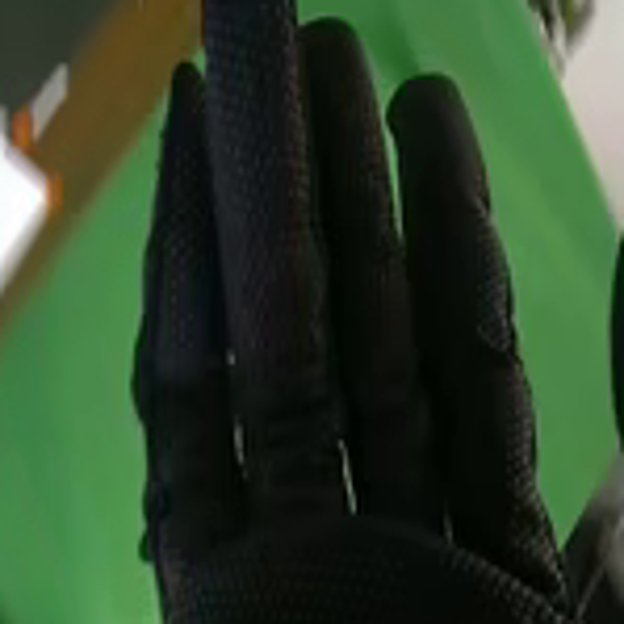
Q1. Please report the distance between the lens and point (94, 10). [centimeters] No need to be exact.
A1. About 29 centimeters from the camera.

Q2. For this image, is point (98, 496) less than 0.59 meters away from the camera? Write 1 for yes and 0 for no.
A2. 0

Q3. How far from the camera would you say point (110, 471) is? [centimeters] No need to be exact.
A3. Maybe 119 centimeters.

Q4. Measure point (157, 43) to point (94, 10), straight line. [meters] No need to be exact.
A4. Around 0.08 meters, point to point.

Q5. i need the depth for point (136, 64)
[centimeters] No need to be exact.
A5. Roughly 36 centimeters.

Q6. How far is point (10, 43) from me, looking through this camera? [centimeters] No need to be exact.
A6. 25 centimeters from the camera.

